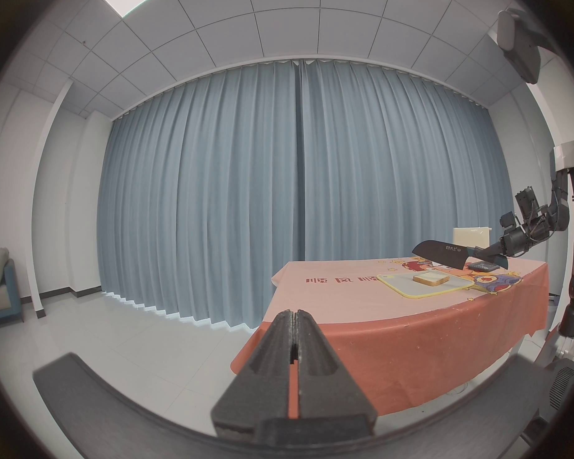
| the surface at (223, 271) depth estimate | 1.35 m |
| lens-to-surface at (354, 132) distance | 1.26 m |
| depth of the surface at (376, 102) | 1.25 m |
